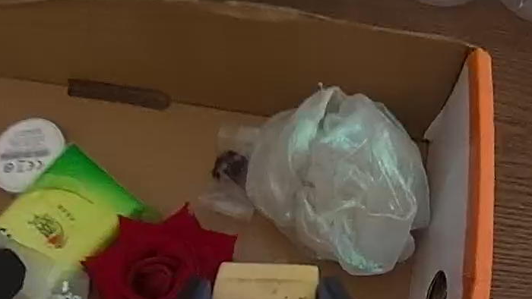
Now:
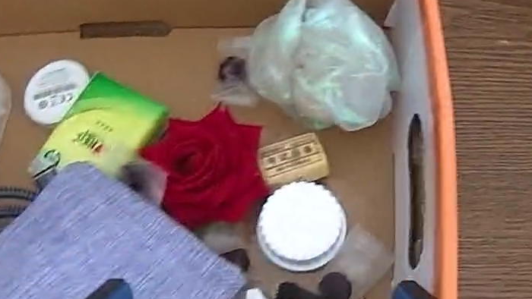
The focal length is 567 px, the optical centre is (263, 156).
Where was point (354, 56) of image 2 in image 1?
[375, 188]
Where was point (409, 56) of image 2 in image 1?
[446, 185]
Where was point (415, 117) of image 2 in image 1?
[439, 273]
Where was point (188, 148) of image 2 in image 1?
[154, 264]
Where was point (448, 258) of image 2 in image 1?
out of view
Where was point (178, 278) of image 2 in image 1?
out of view
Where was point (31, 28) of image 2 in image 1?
[16, 72]
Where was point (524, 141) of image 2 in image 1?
out of view
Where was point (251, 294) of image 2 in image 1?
out of view
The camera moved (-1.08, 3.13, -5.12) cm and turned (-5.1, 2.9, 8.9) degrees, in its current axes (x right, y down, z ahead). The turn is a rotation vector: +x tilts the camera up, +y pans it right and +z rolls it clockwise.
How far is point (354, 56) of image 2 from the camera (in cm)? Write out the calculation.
Match in image 1: (375, 188)
Lens distortion: small
Without the rotation = (375, 188) rotated by (5.1, -2.9, -8.9) degrees = (345, 122)
Disparity in y = 122 − 56 = 66 px
Pixels from centre = 122 − 156 = -34 px
Depth = (focal length × move down − pixels from centre × move ahead) / disparity = (567 × 3.13 − (-34) × (-5.12)) / 66 = (1774.71 − 174.08) / 66 = 1600.63 / 66 = 24.3 cm
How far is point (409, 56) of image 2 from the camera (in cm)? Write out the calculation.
Match in image 1: (446, 185)
Lens distortion: too large to triangulate
Estimated depth ≈ 24.9 cm
